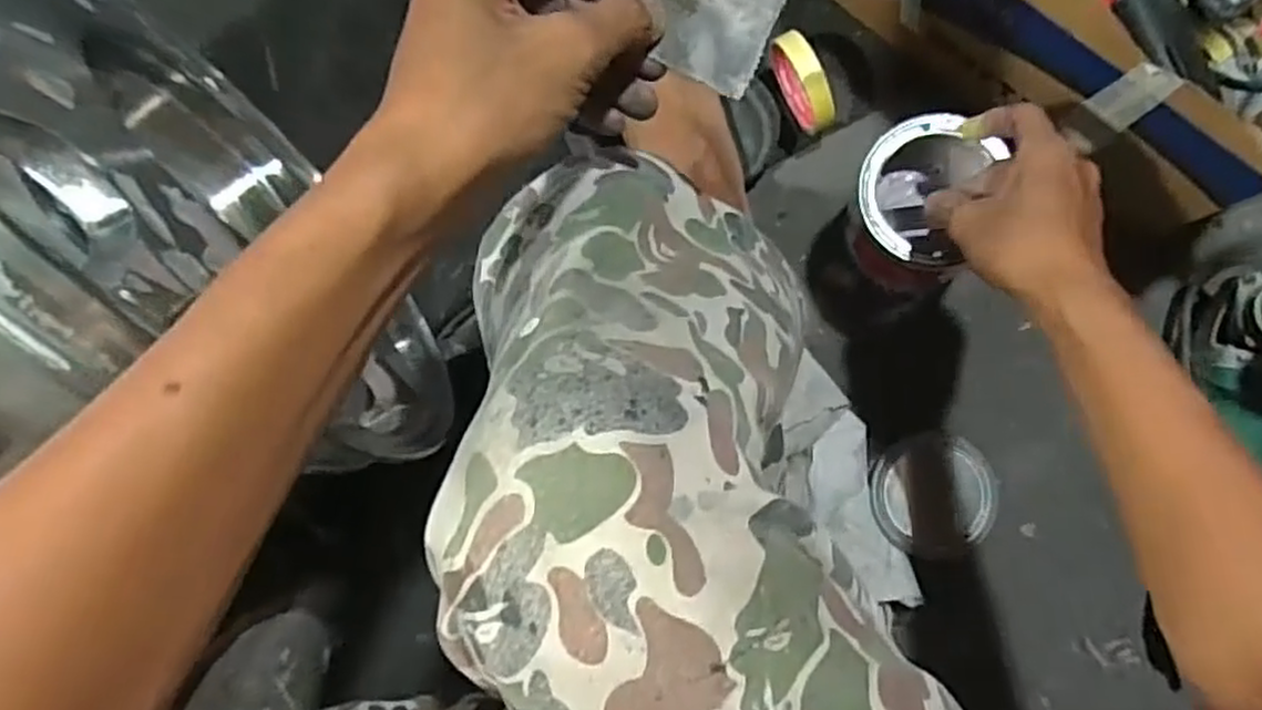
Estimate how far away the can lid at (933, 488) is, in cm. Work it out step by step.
Endpoints: (869, 495), (999, 495)
Actual span ≈ 10.2 cm
Span in the image = 999 - 869 = 130 px
Focal length ≈ 800 px
Depth = focal length × actual span / span in the image = 800 × 10.2 / 130 = 62.8 cm
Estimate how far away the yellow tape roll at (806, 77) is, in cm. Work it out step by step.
Endpoints: (782, 33), (824, 130)
Actual span ≈ 8.6 cm
Span in the image = √((824 - 782)² + (130 - 33)²) = 106 px
Depth = focal length × actual span / span in the image = 800 × 8.6 / 106 = 64.9 cm
